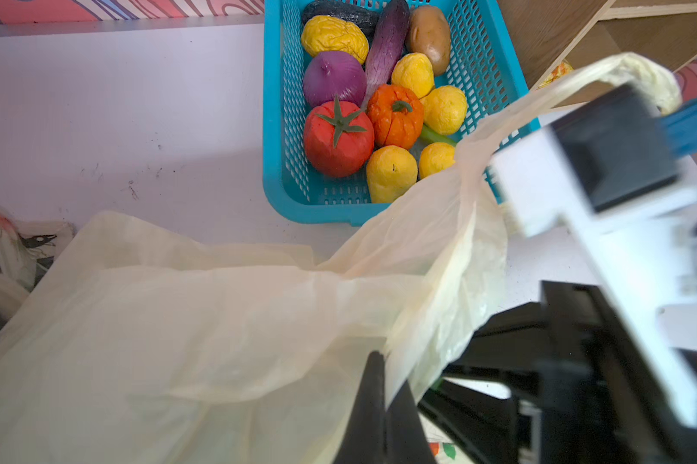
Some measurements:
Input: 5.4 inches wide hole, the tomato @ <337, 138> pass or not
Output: yes
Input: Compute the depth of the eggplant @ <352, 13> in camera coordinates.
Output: 15.3 inches
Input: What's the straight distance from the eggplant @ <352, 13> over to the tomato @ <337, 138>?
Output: 8.1 inches
